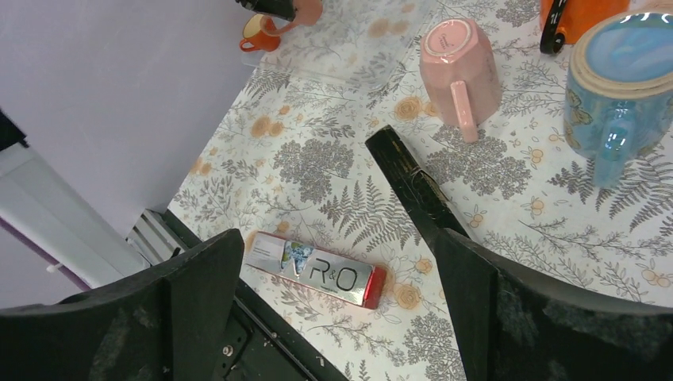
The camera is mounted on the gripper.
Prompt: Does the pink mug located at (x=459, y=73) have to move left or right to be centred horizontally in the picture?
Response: left

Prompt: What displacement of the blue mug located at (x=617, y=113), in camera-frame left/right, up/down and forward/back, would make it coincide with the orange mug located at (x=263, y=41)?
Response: left by 36.6 cm, up by 23.6 cm and forward by 40.5 cm

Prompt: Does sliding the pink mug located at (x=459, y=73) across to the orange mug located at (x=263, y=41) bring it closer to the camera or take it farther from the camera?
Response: farther

